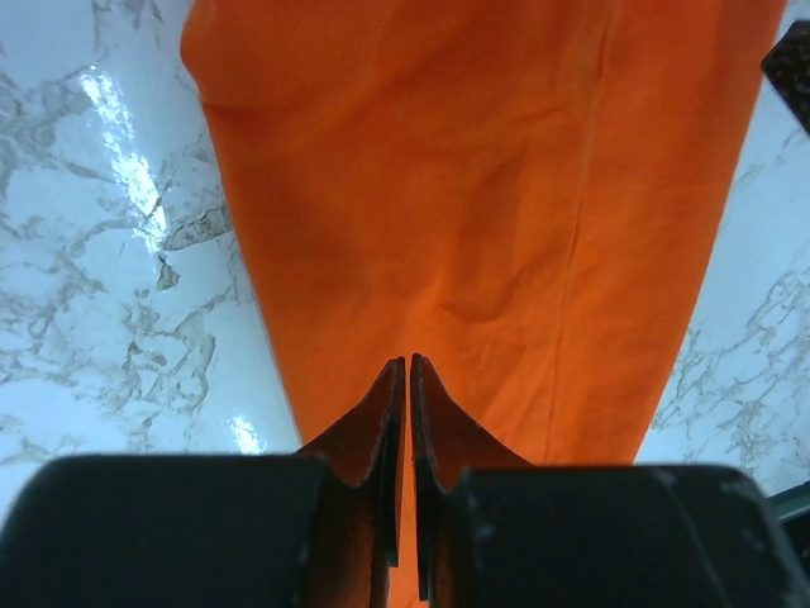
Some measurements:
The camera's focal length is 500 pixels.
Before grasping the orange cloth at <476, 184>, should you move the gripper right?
yes
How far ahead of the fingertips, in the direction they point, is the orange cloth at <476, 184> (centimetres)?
5.8 cm
